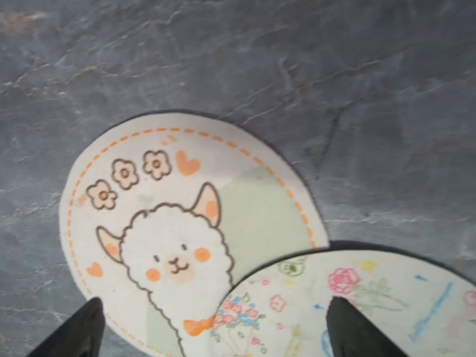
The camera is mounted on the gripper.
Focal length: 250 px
[INFO] gripper centering move for the flower coaster located at 455,331: 5 in right, 2 in down.
[INFO] fingertip distance (the alpaca coaster located at 184,204): 3 in.
[INFO] the flower coaster located at 455,331 ahead of fingertips along the tool axis: 1 in.
